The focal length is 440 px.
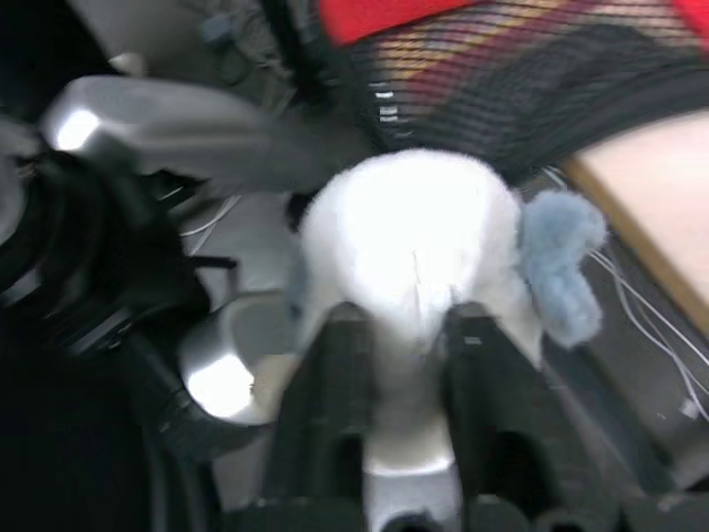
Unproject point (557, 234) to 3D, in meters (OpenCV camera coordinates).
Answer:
(0.047, -0.007, 0.097)

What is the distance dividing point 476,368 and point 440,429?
0.108 feet

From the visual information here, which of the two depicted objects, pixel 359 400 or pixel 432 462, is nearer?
pixel 359 400

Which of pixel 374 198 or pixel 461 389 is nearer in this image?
pixel 461 389

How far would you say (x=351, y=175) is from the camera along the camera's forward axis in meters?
0.104

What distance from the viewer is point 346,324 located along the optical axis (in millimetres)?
83

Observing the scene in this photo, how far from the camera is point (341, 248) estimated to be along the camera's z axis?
94 millimetres

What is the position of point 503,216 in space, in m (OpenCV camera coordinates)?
(0.035, -0.011, 0.100)

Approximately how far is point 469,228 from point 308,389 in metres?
0.050

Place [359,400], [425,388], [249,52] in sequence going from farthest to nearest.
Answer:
[249,52] > [425,388] > [359,400]

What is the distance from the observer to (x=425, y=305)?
8.8 centimetres

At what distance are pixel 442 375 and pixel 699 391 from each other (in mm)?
930

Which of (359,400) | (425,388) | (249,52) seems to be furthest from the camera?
(249,52)

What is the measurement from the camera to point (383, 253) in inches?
3.55

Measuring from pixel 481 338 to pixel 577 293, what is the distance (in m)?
0.033

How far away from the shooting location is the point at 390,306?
87mm

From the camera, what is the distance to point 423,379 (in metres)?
0.089

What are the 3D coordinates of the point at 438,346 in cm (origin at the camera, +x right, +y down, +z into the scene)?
(1.8, 1.6, 8.7)

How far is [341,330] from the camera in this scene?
8.1cm

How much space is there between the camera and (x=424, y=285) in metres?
0.089

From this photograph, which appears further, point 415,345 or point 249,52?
point 249,52
